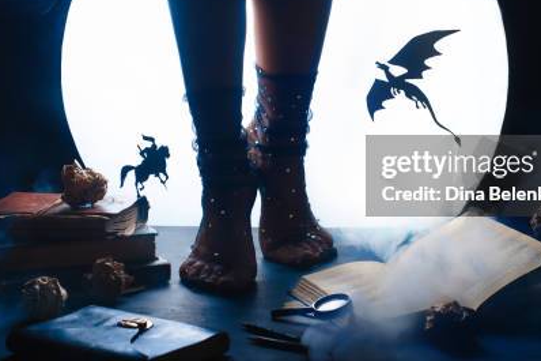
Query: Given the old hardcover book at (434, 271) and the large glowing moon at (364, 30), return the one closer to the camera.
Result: The old hardcover book
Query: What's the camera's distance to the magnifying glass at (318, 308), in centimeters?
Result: Approximately 127.9 cm
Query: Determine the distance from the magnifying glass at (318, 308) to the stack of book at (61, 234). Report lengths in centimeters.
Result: Approximately 33.2 cm
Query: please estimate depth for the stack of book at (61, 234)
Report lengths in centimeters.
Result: Approximately 141.6 cm
